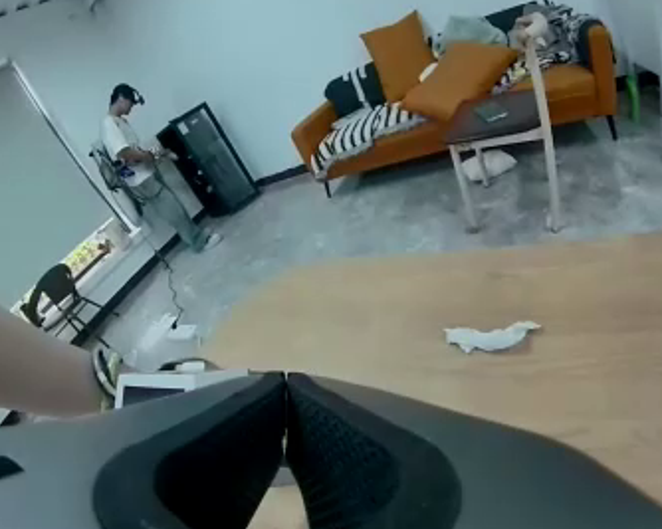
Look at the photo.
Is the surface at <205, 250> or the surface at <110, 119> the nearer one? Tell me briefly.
The surface at <110, 119>, it seems.
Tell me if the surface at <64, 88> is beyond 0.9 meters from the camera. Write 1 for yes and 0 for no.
1
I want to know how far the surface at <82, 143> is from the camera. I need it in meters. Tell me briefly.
Approximately 2.1 meters.
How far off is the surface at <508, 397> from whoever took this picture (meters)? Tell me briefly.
Estimated at 0.3 meters.
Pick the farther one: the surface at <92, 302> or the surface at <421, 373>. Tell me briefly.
The surface at <92, 302>, I'd say.
